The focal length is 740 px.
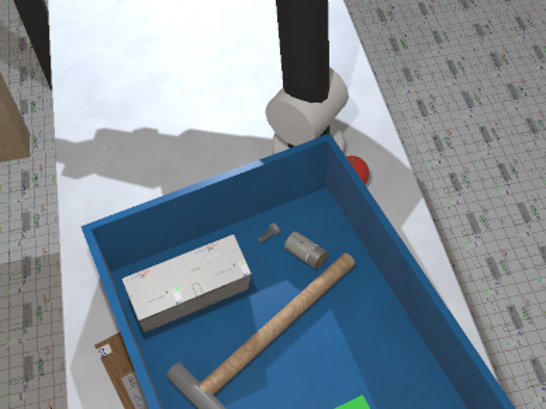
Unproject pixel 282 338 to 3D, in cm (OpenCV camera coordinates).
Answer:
(1.4, 19.6, 108.8)

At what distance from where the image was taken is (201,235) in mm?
1203

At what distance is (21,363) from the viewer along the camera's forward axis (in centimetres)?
210.5

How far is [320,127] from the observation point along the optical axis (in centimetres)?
116.7

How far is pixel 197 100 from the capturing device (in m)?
1.396

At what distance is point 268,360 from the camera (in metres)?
1.068

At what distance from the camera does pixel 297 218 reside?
1.215 meters

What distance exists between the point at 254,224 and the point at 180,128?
259 millimetres

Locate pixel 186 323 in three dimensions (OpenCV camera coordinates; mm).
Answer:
(-128, 178, 1112)

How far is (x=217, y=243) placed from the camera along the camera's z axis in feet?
3.475

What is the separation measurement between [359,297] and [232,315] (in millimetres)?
193

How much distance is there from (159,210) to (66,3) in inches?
26.96

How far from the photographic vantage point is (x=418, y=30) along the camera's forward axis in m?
2.847
